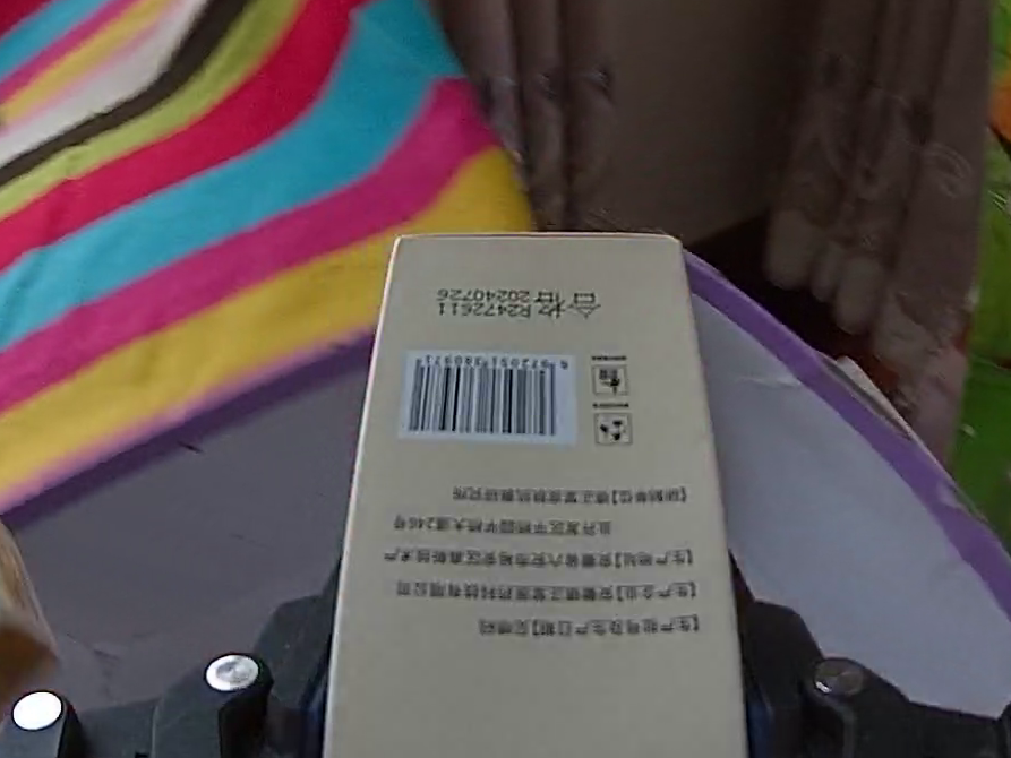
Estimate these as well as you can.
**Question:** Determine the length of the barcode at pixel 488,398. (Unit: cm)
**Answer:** approximately 2.6 cm

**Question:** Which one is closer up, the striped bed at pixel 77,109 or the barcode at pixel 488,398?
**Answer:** the barcode

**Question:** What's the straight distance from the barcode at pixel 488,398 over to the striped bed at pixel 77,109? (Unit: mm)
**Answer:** approximately 442 mm

